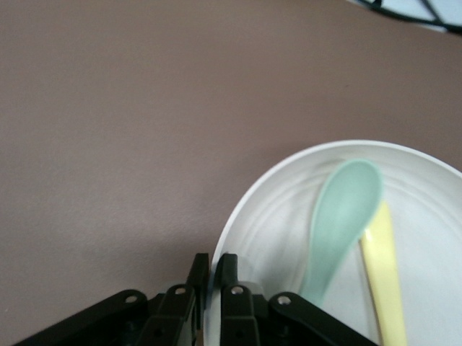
Question: 1.7 centimeters wide hole, the spoon at (350, 196) pass or not
Answer yes or no.
Answer: no

Question: What is the real-world size of the spoon at (350, 196) at its longest, in cm? Answer in a sentence.
Answer: Based on the photo, the length of the spoon at (350, 196) is estimated at 9.0 centimeters.

